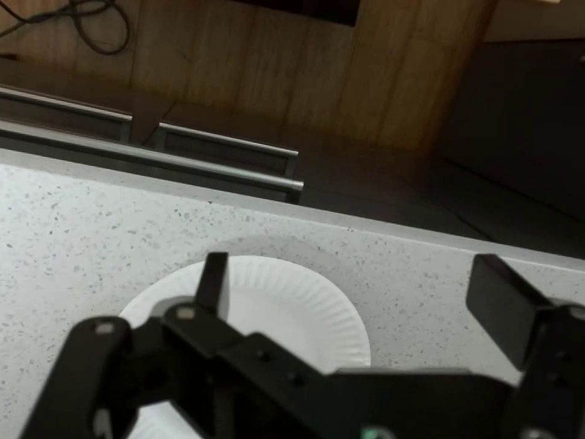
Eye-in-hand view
### Identify whichever of the surface at (222,289) and the plate at (290,311) lies farther from the camera. Format: JSON
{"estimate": "plate at (290,311)"}

### What's the distance to the surface at (42,316) from the camera position in cm? Format: JSON
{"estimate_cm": 33.1}

### whether the surface at (581,324) is farther from the viewer than the surface at (434,321)
Format: JSON
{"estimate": false}

### Any idea how far the surface at (209,283) is from the plate at (290,311) in cm? Format: JSON
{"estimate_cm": 23.4}

### What's the straight distance from the surface at (434,321) over to the surface at (42,316) in cm? Format: JSON
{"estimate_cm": 31.8}

### Distance from camera: which is greater, the surface at (231,189) or the surface at (513,185)? Format: JSON
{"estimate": "surface at (513,185)"}

### What's the distance between the surface at (222,289) and the surface at (581,324) in cm? Format: JSON
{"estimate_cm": 9.4}

